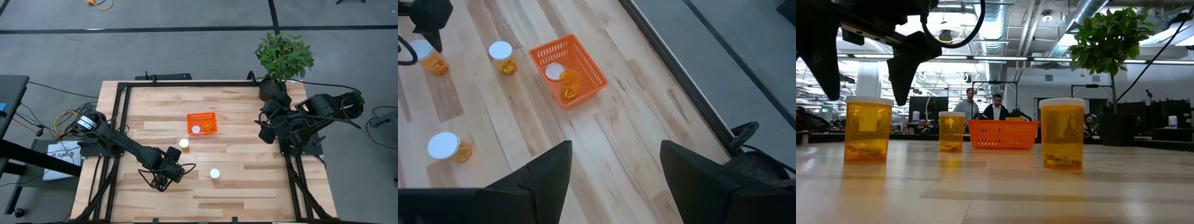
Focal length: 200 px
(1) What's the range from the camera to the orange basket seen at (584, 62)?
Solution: I'd say 470 millimetres.
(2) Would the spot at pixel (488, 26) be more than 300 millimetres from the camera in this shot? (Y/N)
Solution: Y.
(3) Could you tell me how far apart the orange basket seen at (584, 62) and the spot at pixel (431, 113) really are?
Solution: 336 millimetres or so.
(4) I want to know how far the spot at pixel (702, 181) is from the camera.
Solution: Looks like 70 millimetres.
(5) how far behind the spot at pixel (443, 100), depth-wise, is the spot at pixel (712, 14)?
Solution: 1519 millimetres more distance.
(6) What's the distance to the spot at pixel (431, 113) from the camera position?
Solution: 406 millimetres.
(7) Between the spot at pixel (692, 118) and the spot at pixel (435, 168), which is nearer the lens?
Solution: Closer: the spot at pixel (435, 168)
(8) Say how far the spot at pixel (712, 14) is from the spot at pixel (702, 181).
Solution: Straight line: 2372 millimetres.
